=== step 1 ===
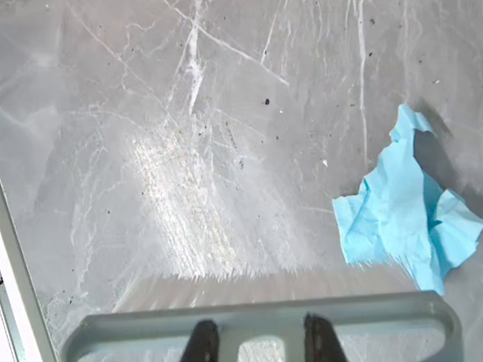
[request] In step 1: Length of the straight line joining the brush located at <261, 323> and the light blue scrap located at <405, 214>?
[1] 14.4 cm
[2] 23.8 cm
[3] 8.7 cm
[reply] 1
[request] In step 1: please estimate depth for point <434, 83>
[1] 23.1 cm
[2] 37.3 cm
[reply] 1
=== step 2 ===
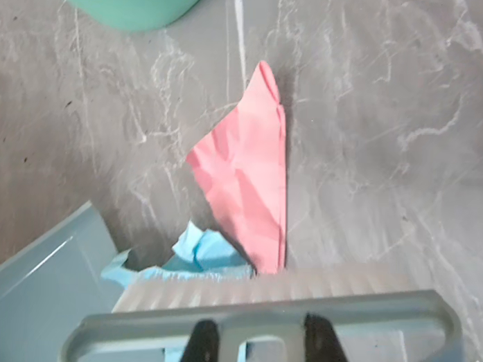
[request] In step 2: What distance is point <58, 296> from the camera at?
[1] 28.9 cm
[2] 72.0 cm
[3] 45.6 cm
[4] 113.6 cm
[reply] 1
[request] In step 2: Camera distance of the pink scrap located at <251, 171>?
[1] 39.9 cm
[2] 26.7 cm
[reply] 2
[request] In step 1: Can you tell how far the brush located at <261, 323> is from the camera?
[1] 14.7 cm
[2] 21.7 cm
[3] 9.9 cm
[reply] 3
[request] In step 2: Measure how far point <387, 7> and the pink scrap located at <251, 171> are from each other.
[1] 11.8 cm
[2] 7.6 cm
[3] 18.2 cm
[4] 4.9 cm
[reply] 1
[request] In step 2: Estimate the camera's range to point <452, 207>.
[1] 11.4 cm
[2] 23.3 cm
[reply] 2
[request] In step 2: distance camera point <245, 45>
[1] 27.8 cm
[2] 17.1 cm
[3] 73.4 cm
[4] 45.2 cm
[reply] 1
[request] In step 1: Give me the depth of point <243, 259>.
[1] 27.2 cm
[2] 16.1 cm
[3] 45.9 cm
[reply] 1
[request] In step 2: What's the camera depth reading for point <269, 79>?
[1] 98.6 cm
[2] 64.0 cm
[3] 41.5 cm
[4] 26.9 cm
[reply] 4
